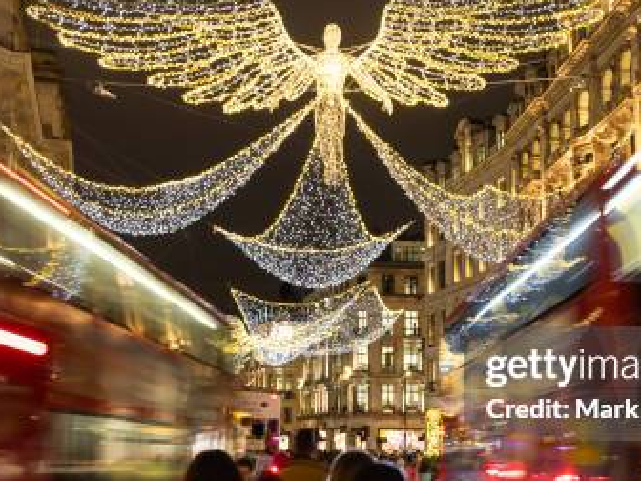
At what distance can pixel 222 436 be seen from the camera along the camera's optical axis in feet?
58.9

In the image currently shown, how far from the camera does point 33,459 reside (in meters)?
8.69

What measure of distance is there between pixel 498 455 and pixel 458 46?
6.39 metres

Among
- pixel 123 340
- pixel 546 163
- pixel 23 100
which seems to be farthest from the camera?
pixel 546 163

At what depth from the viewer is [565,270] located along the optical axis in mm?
8307

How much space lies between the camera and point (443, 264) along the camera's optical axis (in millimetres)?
62669

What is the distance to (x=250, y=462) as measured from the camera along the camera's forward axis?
13882 mm

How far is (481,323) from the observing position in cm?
1278

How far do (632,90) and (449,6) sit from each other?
22619 mm

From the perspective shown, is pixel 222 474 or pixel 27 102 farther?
pixel 27 102

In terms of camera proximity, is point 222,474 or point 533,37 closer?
point 222,474

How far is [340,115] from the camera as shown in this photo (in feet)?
54.1

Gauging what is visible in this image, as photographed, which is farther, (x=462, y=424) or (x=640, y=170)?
(x=462, y=424)

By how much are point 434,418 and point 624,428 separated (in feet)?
107

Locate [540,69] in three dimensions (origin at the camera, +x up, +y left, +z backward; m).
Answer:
(8.51, -10.99, -49.39)

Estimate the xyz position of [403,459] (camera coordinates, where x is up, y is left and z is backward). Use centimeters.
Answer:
(-1042, -397, -4728)

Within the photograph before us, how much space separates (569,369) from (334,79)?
27.8ft

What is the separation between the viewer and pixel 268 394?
2959 centimetres

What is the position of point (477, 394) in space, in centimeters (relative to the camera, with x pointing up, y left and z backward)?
(-196, -201, -1260)

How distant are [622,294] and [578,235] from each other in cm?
129

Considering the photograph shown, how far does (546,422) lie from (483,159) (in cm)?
4890

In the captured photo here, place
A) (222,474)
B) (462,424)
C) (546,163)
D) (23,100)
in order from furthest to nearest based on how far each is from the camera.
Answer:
(546,163), (23,100), (462,424), (222,474)

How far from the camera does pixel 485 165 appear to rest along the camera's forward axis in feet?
183
